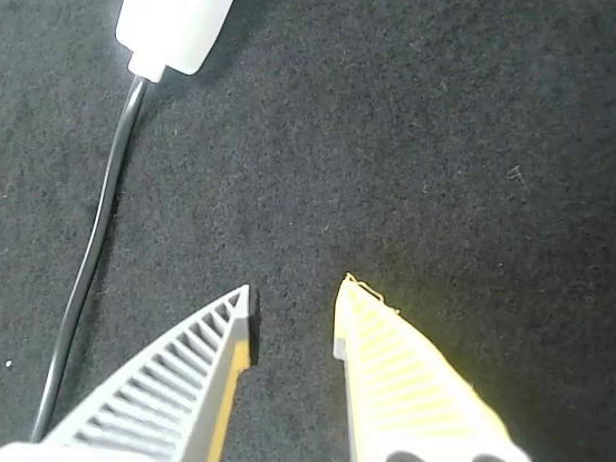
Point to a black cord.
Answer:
(102,215)

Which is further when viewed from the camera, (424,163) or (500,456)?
(424,163)

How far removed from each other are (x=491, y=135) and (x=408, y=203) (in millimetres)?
30

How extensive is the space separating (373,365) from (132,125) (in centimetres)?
13.2

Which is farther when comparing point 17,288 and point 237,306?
point 17,288

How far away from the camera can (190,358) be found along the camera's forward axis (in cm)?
9.9

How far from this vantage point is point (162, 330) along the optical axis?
0.552 ft

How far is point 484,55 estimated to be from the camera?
0.501 feet

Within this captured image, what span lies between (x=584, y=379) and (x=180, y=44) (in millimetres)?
154

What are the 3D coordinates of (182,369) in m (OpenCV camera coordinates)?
(-0.024, 0.026, 0.096)

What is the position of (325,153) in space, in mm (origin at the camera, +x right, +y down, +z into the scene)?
(6, -25, 162)

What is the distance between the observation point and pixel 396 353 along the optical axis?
10.5cm

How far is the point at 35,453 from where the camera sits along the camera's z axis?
7.1 centimetres

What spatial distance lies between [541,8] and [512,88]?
2.5 centimetres

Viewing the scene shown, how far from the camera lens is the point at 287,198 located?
163 mm

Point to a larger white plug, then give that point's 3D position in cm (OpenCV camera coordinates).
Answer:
[180, 9], at (-4.2, -7.3, 16.5)

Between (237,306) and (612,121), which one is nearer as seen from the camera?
(237,306)

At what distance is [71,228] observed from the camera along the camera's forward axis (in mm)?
187

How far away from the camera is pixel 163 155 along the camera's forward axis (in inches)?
7.08
